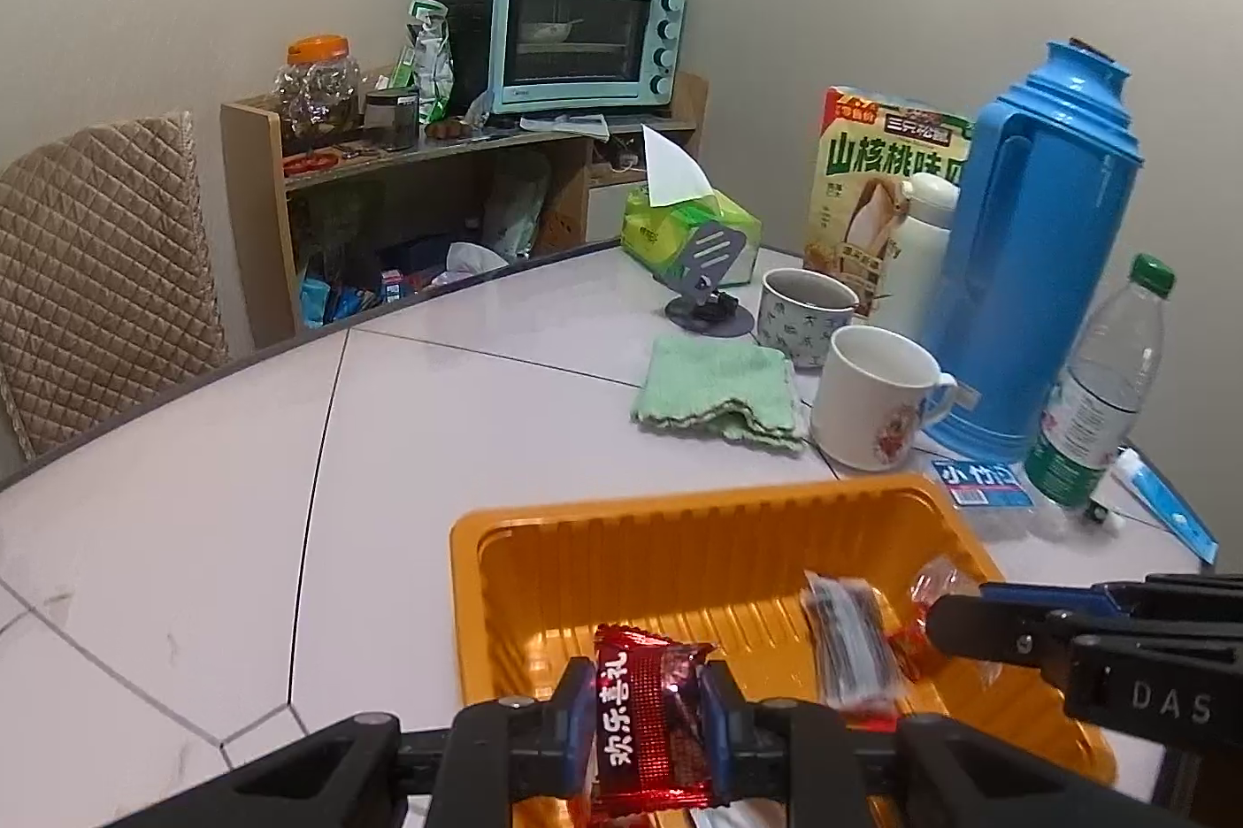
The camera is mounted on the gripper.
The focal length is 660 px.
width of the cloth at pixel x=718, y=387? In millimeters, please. 120 millimeters
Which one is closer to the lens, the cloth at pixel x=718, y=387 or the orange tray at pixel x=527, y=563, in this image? The orange tray
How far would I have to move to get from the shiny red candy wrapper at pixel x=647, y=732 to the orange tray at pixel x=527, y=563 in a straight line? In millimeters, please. 178 millimeters
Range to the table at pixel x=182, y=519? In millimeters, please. 356 millimeters
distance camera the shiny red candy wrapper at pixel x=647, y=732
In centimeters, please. 14.5 centimeters
